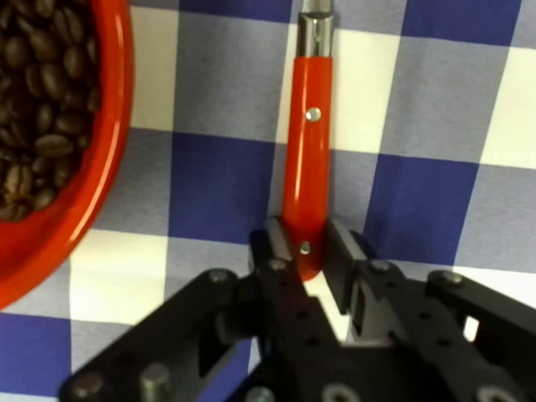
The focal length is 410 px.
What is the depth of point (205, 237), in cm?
17.1
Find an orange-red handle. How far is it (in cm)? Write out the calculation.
Position in the image: (310, 156)
Endpoints: (286, 166), (329, 169)
Size in the image = sqrt((329 - 286)^2 + (169 - 166)^2) = 43 px
True size ≈ 1.6 cm
Depth = focal length * true size / size in the image = 410 * 1.6 / 43 = 15.3 cm
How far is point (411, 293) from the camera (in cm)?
10.9
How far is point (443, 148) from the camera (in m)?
0.16
